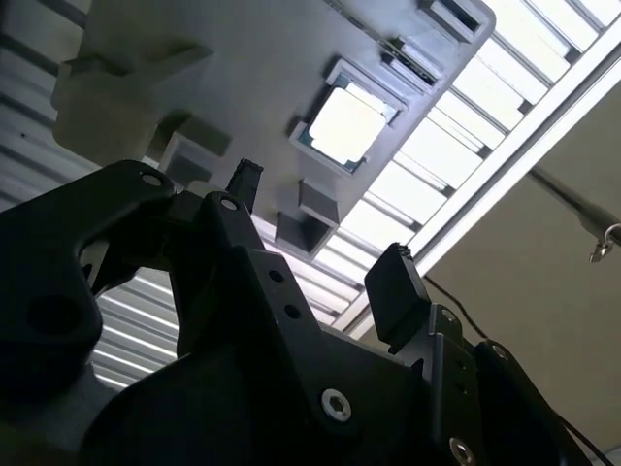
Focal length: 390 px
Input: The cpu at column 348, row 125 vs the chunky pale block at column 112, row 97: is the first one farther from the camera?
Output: yes
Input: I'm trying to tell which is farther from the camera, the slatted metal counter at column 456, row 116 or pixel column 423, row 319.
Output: The slatted metal counter at column 456, row 116 is further away.
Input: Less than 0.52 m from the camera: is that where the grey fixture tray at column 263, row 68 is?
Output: yes
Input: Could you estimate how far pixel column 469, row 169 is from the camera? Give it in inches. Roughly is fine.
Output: Looks like 12 in.
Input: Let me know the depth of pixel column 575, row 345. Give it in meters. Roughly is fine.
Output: Its depth is about 1.56 m.
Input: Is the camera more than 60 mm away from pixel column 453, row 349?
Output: yes
